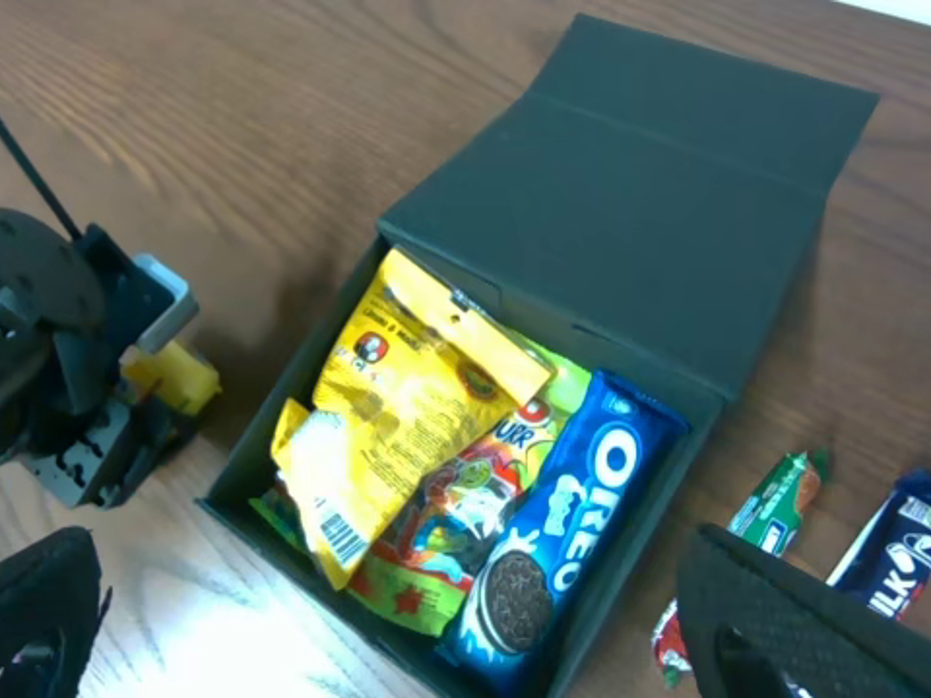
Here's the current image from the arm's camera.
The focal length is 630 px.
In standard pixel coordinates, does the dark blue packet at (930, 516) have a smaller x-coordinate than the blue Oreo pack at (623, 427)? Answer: No.
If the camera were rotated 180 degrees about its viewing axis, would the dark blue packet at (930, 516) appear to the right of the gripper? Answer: No.
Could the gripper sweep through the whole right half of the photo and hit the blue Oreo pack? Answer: Yes.
